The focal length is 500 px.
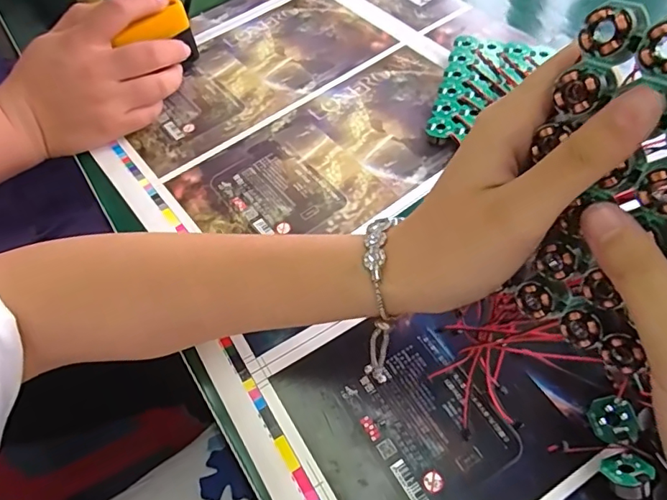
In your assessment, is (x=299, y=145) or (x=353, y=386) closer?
(x=353, y=386)

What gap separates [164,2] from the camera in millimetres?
383

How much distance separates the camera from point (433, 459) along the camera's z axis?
0.818ft

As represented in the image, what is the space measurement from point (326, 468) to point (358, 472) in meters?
0.02

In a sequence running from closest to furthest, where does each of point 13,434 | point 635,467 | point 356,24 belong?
point 635,467 → point 356,24 → point 13,434

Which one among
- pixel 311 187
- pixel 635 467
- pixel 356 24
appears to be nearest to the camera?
pixel 635 467

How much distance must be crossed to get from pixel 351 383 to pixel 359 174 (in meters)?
0.15

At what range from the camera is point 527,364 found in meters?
0.27

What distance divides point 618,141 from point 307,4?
15.44 inches

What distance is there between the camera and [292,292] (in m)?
0.24

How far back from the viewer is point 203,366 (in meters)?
0.28

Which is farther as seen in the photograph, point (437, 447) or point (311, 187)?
point (311, 187)

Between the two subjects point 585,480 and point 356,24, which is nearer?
point 585,480

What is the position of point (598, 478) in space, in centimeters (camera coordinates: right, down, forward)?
(12.6, 10.9, 24.0)

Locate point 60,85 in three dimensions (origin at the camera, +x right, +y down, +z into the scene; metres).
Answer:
(-0.194, -0.116, 0.352)

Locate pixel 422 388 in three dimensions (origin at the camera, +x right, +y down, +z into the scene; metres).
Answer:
(0.047, 0.074, 0.269)

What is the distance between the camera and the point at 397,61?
423 millimetres

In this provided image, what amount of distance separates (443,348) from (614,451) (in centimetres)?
9.3

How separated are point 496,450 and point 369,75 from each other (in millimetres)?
299

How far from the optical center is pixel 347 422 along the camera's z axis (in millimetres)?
263

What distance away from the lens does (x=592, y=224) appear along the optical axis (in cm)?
17.5

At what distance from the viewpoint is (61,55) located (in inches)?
13.88
